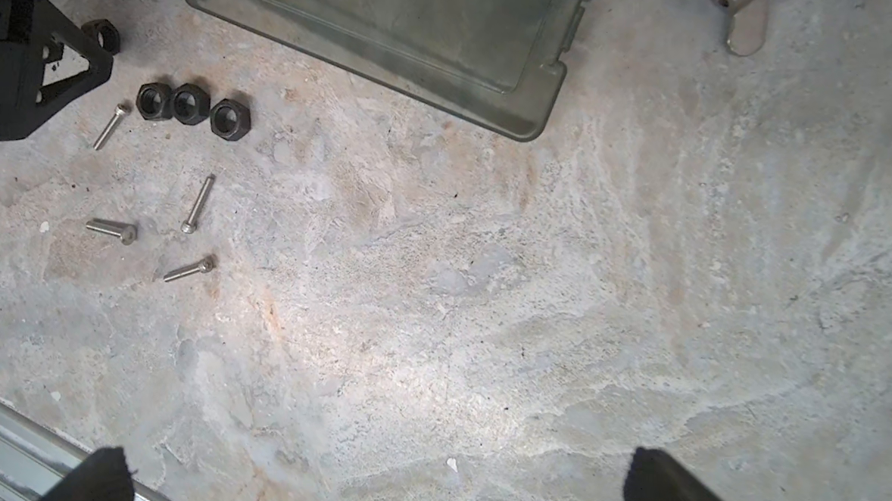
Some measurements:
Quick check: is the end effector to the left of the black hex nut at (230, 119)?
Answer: No.
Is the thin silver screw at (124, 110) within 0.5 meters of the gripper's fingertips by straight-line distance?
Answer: Yes.
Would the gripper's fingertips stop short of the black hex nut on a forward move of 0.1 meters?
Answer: Yes.
